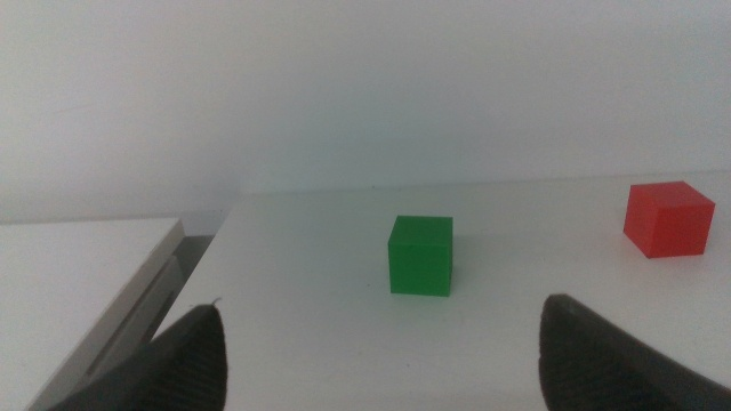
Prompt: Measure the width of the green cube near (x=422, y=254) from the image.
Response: approx. 5.2cm

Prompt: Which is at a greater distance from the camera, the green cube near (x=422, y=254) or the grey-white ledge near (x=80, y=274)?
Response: the grey-white ledge

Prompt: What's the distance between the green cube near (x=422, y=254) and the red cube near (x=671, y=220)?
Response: approx. 22.5cm

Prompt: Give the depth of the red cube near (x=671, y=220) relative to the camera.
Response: approx. 45.7cm

